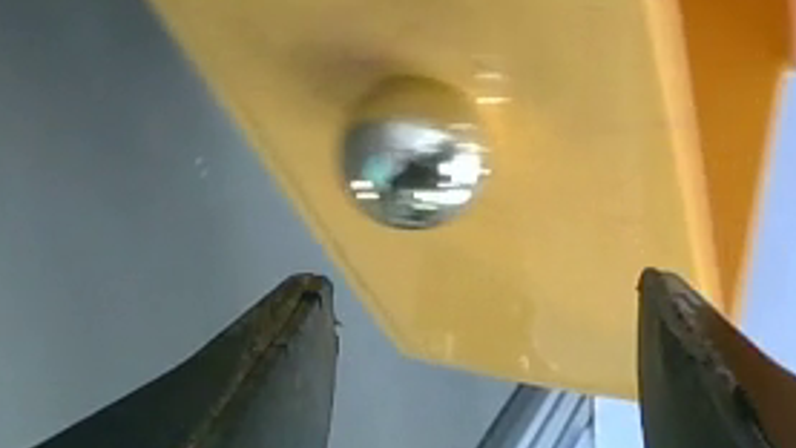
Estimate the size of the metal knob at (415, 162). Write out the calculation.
True size ≈ 2.3 cm
Opposite edges: (415, 78), (415, 228)
Size in the image = 228 - 78 = 150 px
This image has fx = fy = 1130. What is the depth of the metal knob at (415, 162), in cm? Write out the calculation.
Depth = focal length * true size / size in the image = 1130 * 2.3 / 150 = 17.3 cm
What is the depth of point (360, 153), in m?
0.17
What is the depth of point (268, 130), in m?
0.19
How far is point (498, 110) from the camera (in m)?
0.17
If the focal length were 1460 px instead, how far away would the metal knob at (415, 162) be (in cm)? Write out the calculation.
Depth = focal length * true size / size in the image = 1460 * 2.3 / 150 = 22.4 cm
